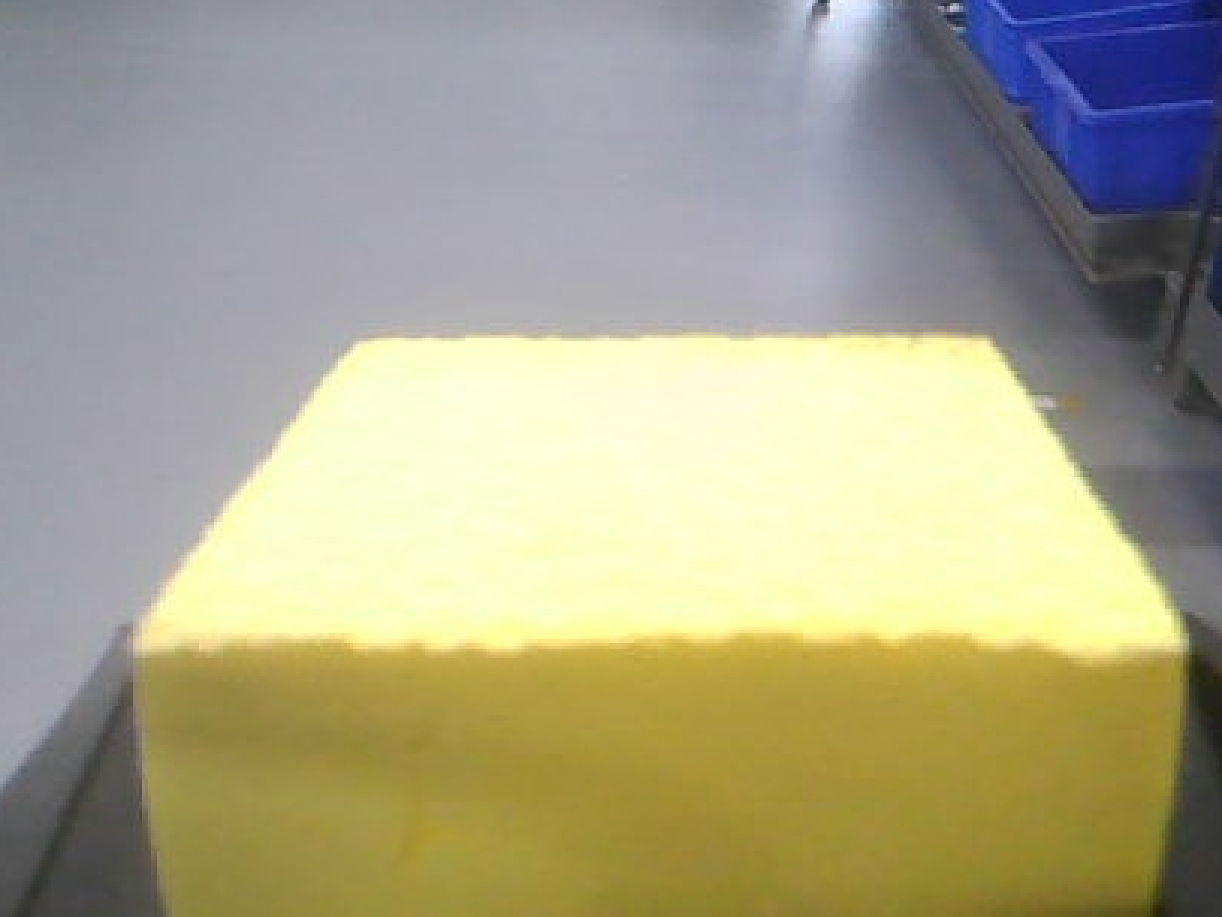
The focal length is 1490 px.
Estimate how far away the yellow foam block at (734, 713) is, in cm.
7.6
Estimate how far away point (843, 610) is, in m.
0.075
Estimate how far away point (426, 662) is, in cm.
7.4
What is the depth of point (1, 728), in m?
1.467
